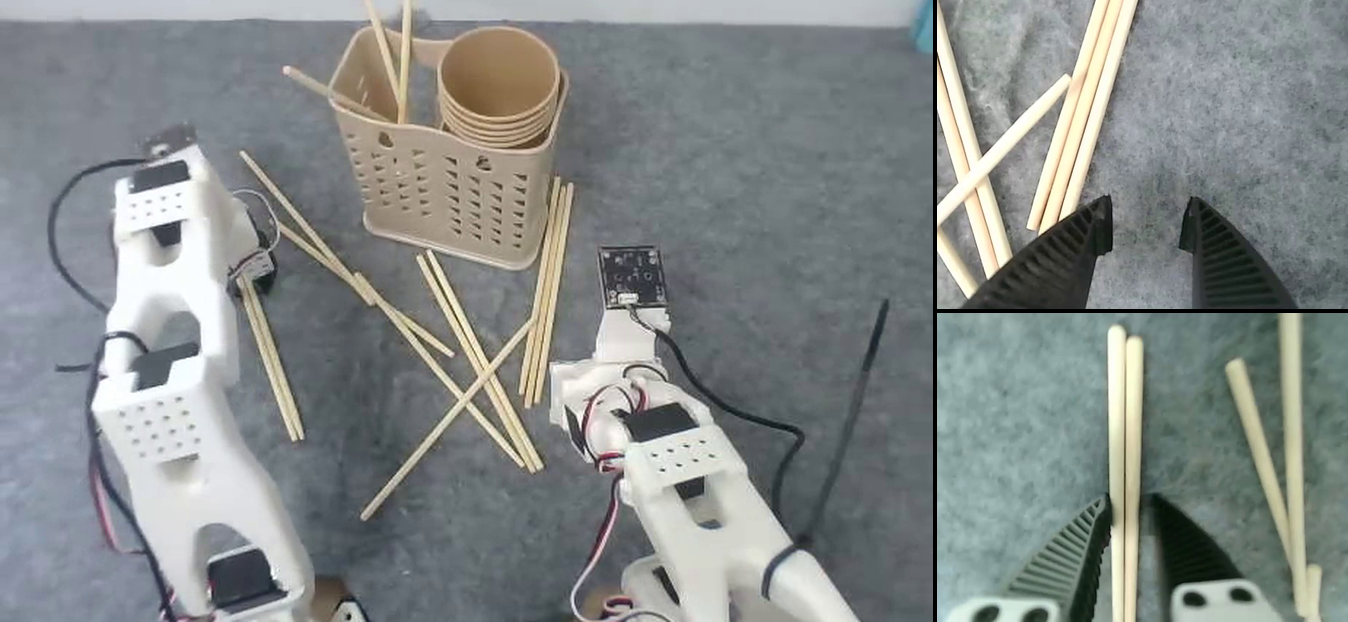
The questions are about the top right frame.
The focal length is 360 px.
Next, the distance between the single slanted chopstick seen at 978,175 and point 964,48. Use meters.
0.057m.

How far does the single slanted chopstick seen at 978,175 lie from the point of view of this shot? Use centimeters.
14.0cm.

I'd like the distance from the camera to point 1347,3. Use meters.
0.138m.

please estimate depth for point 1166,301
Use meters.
0.135m.

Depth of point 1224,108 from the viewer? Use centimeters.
14.0cm.

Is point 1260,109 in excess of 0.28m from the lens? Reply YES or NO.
NO.

